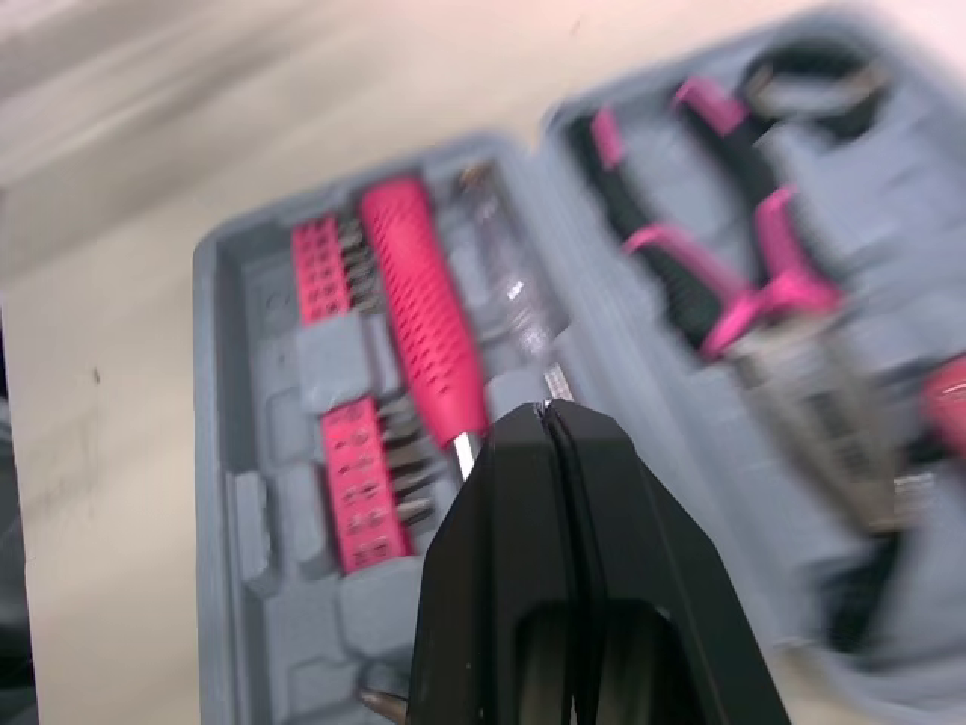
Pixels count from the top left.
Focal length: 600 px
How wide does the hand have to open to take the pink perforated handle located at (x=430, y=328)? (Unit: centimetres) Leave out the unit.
2.2
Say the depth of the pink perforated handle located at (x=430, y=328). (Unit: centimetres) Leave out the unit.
17.4
